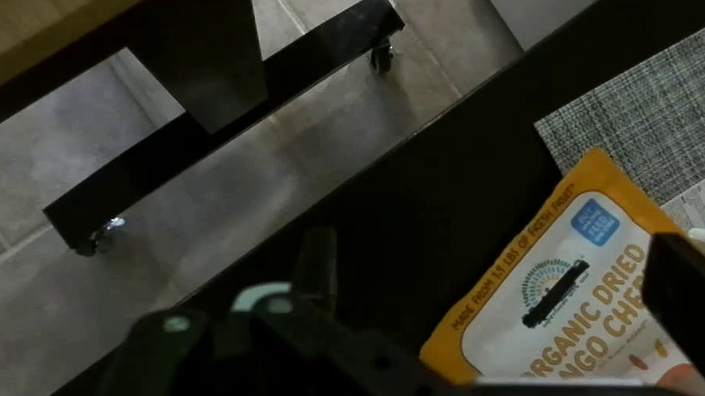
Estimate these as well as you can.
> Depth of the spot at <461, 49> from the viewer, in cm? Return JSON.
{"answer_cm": 107.2}
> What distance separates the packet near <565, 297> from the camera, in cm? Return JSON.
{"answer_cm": 29.7}
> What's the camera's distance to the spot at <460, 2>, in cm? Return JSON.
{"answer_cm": 107.1}
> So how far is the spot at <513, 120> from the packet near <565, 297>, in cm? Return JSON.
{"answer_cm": 9.8}
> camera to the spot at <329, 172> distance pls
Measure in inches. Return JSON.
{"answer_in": 41.2}
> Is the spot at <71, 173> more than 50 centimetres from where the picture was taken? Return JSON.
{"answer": true}
